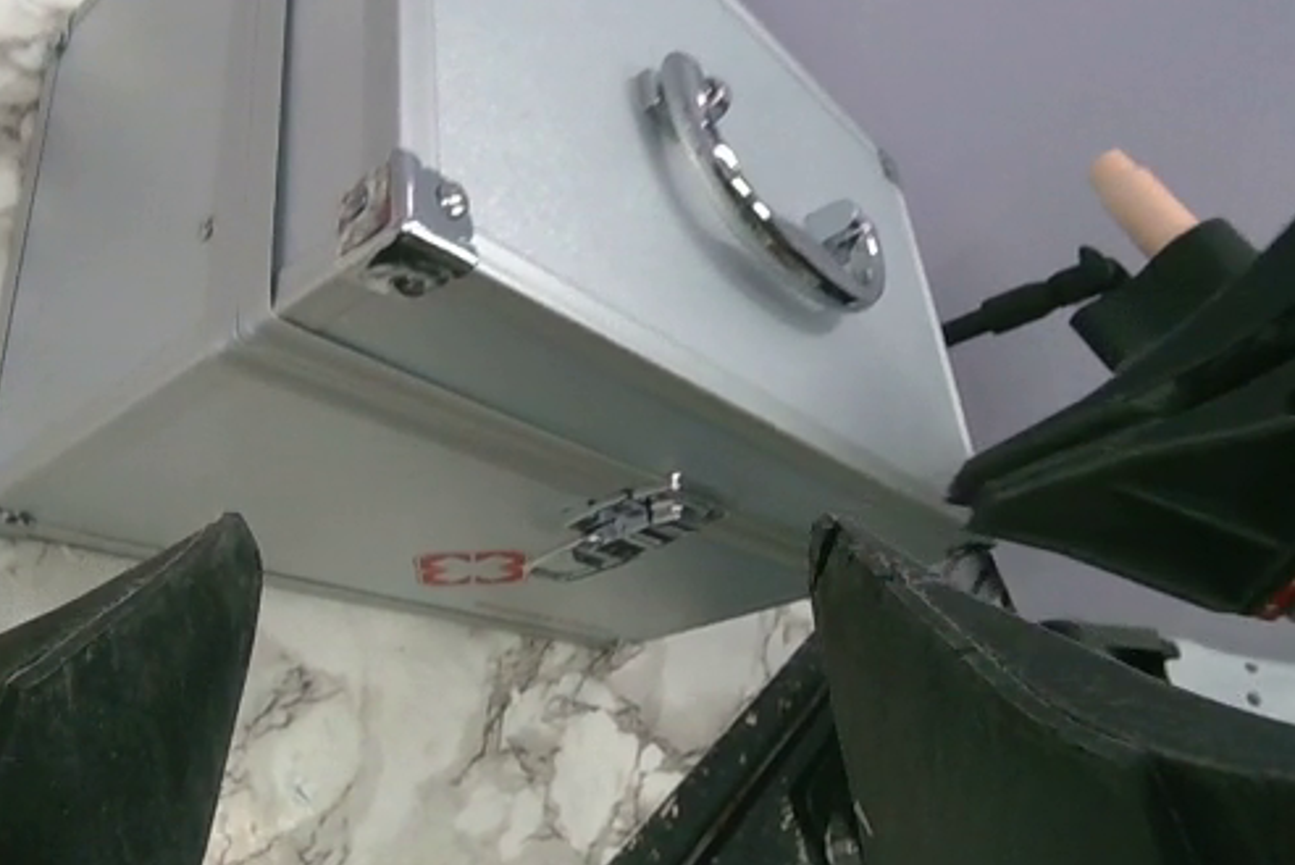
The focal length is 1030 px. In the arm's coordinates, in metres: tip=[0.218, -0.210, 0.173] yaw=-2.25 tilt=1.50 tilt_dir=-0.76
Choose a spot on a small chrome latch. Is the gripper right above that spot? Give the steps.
Small chrome latch: at (636, 521)
Spot straight below the gripper: (32, 749)
Offset right in the image ≈ 0.085 m
Offset up in the image ≈ 0.053 m
Image right, in the arm's axes = (cos(yaw), sin(yaw)) = (cos(-2.25), sin(-2.25)) = (-0.628, -0.778)
Image up, in the arm's axes = (-sin(yaw), cos(yaw)) = (0.778, -0.628)
Move = offset right · image right + offset up · image up = 0.085 · (-0.628, -0.778) + 0.053 · (0.778, -0.628) = (-0.012, -0.099) m
Target = tip + move = (0.218, -0.210) + (-0.012, -0.099) = (0.206, -0.309) m
Length of the move = √((-0.012)² + (-0.099)²) = 0.100 m
Lined up (within 0.02 m)? 0.100 ≥ 0.02, so no
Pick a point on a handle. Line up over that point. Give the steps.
Handle: at (836, 258)
Spot straight below the gripper: (32, 749)
Offset right in the image ≈ 0.101 m
Offset up in the image ≈ 0.116 m
Image right, in the arm's axes = (cos(yaw), sin(yaw)) = (cos(-2.25), sin(-2.25)) = (-0.628, -0.778)
Image up, in the arm's axes = (-sin(yaw), cos(yaw)) = (0.778, -0.628)
Move = offset right · image right + offset up · image up = 0.101 · (-0.628, -0.778) + 0.116 · (0.778, -0.628) = (0.027, -0.151) m
Target = tip + move = (0.218, -0.210) + (0.027, -0.151) = (0.245, -0.361) m
Length of the move = √(0.027² + (-0.151)²) = 0.153 m
Lined up before moving (within 0.02 m)? 0.153 ≥ 0.02, so no
